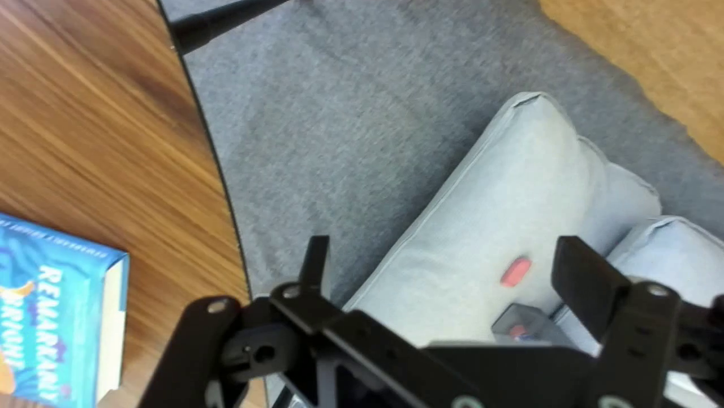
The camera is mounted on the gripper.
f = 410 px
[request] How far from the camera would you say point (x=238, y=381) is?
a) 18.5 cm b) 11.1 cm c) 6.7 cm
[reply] b
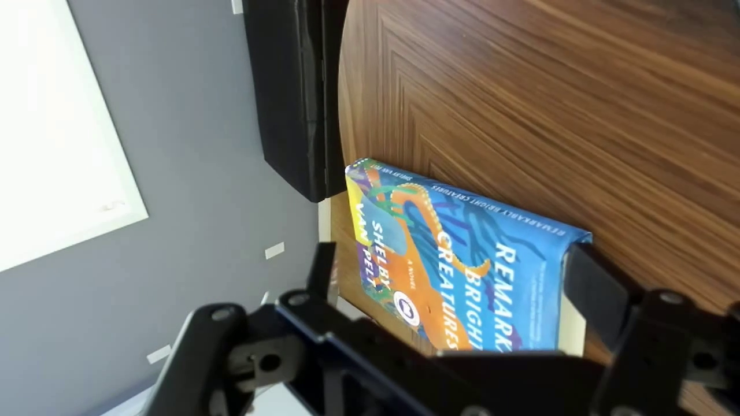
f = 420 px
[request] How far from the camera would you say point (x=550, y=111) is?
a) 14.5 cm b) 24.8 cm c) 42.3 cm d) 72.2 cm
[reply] b
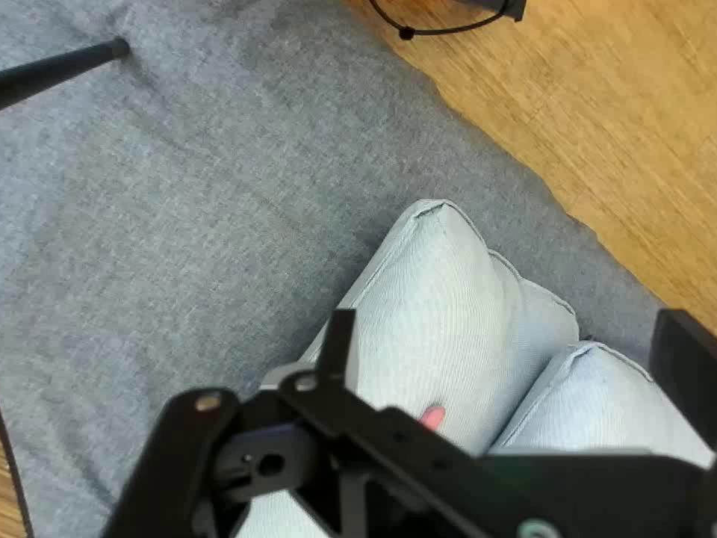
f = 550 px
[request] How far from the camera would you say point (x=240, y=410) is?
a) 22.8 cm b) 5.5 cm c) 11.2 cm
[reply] c
